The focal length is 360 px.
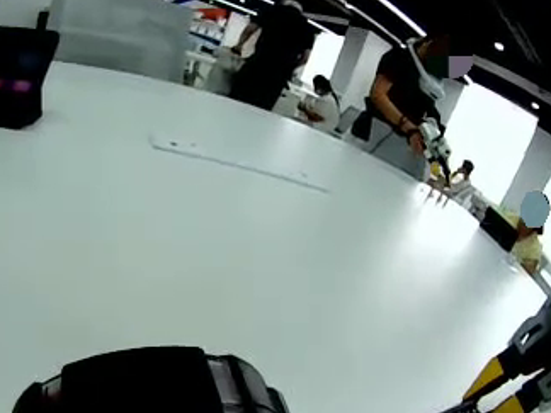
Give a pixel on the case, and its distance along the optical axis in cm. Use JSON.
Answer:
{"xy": [147, 410], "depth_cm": 6.4}

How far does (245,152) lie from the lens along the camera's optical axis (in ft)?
1.992

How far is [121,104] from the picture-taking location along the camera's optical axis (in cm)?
59.0

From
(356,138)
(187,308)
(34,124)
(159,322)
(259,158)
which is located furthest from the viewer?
(356,138)

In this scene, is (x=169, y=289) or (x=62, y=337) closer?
(x=62, y=337)

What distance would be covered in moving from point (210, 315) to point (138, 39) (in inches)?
39.45

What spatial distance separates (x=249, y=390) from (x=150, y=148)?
40.7cm

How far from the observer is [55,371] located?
0.133 meters

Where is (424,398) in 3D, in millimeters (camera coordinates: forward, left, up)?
(253, -136, -145)

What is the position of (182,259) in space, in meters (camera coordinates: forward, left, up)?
(0.262, 0.069, -0.039)

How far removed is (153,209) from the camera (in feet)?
1.010

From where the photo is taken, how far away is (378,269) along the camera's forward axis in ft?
1.401

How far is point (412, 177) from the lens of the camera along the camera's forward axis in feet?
5.174

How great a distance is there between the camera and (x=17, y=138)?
0.325m

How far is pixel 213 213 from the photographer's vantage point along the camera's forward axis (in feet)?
1.155

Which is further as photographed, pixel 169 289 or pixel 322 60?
pixel 322 60

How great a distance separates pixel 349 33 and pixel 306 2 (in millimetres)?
914

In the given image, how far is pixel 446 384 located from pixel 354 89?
6.230 metres
